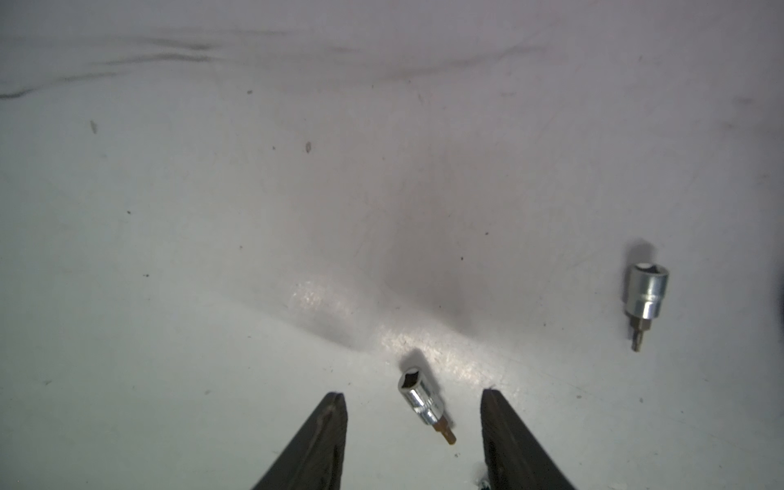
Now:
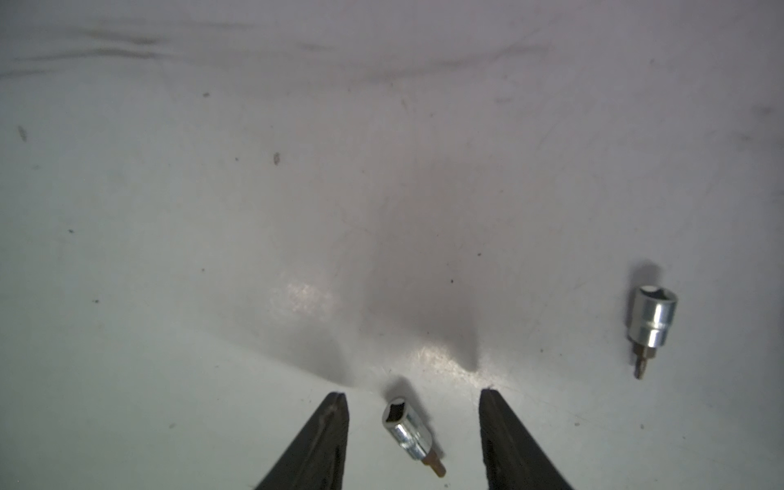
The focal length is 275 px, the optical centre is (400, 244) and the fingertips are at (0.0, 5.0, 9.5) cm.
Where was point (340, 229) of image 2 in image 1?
[362, 211]
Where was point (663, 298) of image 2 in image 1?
[656, 272]
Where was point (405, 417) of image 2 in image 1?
[419, 383]
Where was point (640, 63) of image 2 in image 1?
[630, 60]
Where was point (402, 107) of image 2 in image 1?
[418, 101]
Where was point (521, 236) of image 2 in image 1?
[524, 217]
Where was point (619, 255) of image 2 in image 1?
[615, 234]
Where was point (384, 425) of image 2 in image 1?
[400, 390]
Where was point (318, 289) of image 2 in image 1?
[341, 266]
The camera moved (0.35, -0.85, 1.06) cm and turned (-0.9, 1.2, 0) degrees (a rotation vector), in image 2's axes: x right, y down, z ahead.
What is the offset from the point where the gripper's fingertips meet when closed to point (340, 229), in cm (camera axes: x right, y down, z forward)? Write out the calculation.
Same point in image 1: (362, 211)
Lens distortion: small, but non-square pixels can throw off triangulation
Depth by eye ≈ 8.8 cm
Right of the camera = (x − centre x) × depth ÷ focal length = (340 − 400) × 8.8 ÷ 275 = -1.9 cm
Down from the camera = (y − centre y) × depth ÷ focal length = (229 − 244) × 8.8 ÷ 275 = -0.5 cm
From the fingertips = (right, down, depth) − fingertips = (-1.9, -0.5, 8.8) − (0.0, 5.0, 9.5) = (-1.9, -5.5, -0.7) cm
Between the fingers? no
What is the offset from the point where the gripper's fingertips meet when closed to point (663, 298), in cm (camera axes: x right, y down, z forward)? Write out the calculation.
Same point in image 1: (656, 272)
Lens distortion: small
With the camera's turn undone = (656, 272) rotated by (0.9, -1.2, 0) degrees = (645, 267)
Disparity in y = 267 − 298 = -31 px
Pixels from centre = 267 − 244 = 23 px
Depth = (focal length × move down − pixels from centre × move ahead) ÷ disparity = (275 × (-0.85) − 23 × 1.06) ÷ (-31) = (-233.75 − 24.38) ÷ (-31) = -258.13 ÷ (-31) = 8.3 cm
Right of the camera = (x − centre x) × depth ÷ focal length = (663 − 400) × 8.3 ÷ 275 = 7.9 cm
Down from the camera = (y − centre y) × depth ÷ focal length = (298 − 244) × 8.3 ÷ 275 = 1.6 cm
From the fingertips = (right, down, depth) − fingertips = (7.9, 1.6, 8.3) − (0.0, 5.0, 9.5) = (7.9, -3.4, -1.2) cm
Between the fingers? no
